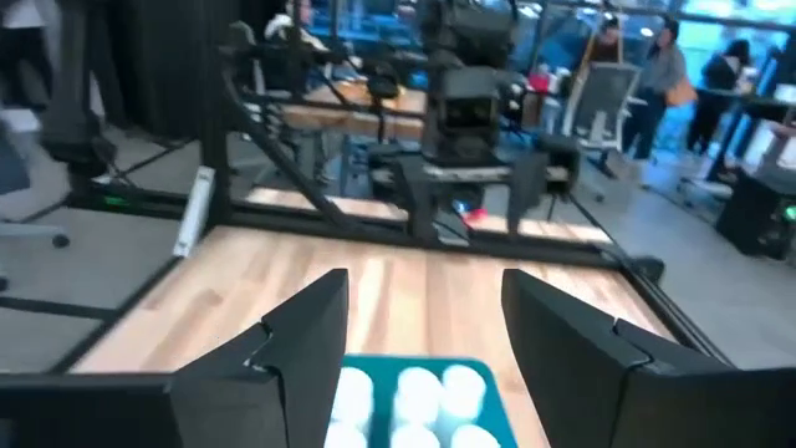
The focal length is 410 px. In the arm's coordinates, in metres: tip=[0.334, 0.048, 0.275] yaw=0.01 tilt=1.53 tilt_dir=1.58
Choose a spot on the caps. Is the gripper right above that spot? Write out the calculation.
Caps: at (417, 392)
Going straight down, the gripper lands: below the image
Error right in the image ≈ 0.022 m
Error up in the image ≈ 0.166 m
Image right, in the arm's axes = (cos(yaw), sin(yaw)) = (cos(0.01), sin(0.01)) = (1.000, 0.010)
Image up, in the arm's axes = (-sin(yaw), cos(yaw)) = (-0.010, 1.000)
Move = error right × image right + error up × image up = 0.022 × (1.000, 0.010) + 0.166 × (-0.010, 1.000) = (0.020, 0.166) m
Target = tip + move = (0.334, 0.048) + (0.020, 0.166) = (0.354, 0.214) m
Distance to move = √(0.020² + 0.166²) = 0.167 m
Lined up (within 0.02 m)? 0.167 ≥ 0.02, so no
